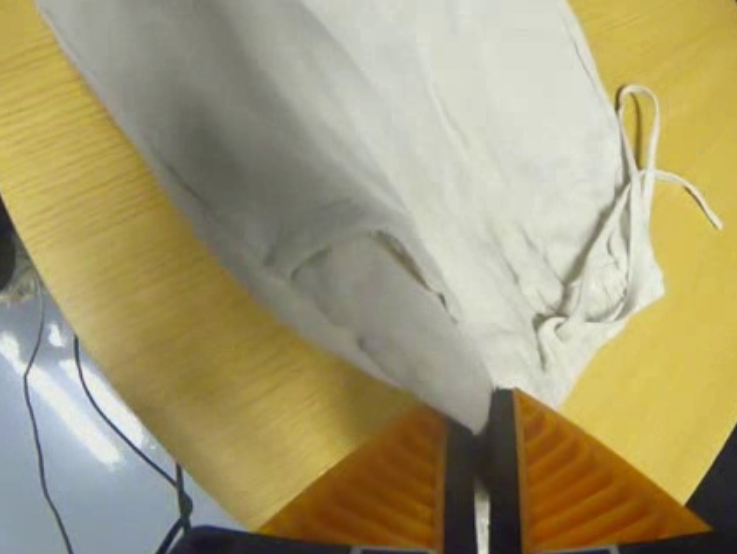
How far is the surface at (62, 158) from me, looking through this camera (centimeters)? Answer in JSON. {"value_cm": 18.2}
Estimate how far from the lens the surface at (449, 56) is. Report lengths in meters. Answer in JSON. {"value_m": 0.261}
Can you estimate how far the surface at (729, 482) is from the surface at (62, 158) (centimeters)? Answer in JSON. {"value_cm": 80.0}
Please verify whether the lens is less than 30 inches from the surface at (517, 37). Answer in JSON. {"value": true}
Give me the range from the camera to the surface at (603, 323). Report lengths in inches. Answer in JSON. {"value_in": 11.9}
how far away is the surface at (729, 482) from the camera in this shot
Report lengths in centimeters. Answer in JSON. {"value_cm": 59.8}
